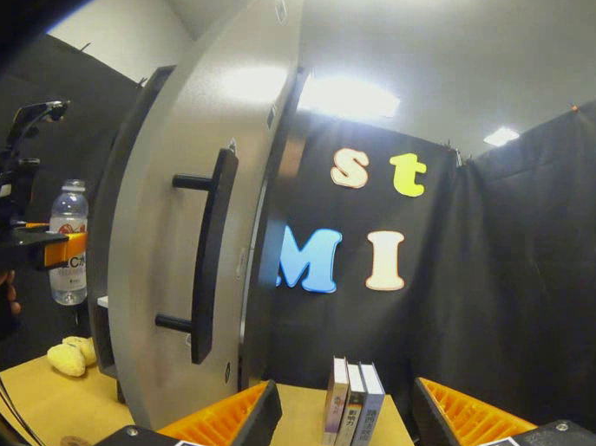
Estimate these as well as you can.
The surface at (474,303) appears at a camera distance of 83 cm.
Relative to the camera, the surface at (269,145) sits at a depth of 44 cm.
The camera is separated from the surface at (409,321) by 101 cm.
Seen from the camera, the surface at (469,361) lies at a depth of 72 cm.
